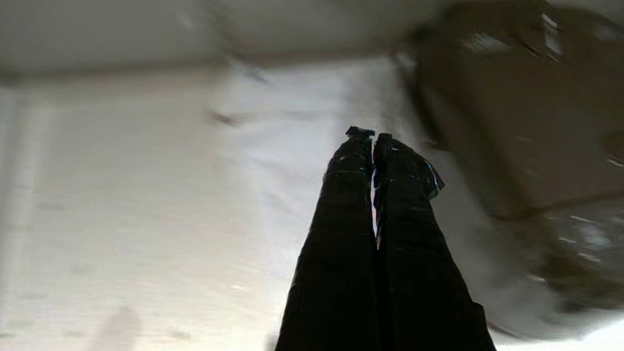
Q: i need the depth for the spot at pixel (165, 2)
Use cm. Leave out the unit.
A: 54.4
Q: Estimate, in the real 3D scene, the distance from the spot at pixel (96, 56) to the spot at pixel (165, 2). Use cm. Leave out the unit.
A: 12.7
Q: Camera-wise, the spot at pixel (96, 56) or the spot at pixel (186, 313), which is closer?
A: spot at pixel (186, 313)
